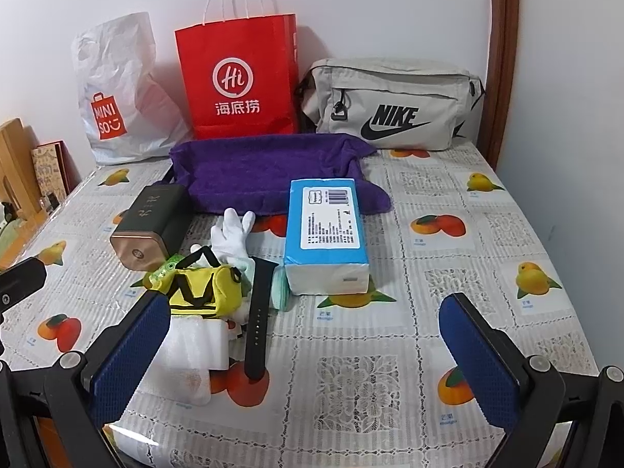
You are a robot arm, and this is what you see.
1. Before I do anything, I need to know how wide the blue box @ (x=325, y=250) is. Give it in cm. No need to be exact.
Something like 9 centimeters.
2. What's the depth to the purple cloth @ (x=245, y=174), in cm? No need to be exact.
It's about 57 centimeters away.
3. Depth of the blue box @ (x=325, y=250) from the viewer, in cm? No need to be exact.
Estimated at 33 centimeters.
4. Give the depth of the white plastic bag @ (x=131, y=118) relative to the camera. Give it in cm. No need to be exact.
Depth: 56 centimeters.
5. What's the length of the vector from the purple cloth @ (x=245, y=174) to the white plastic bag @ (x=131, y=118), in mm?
They're about 274 millimeters apart.
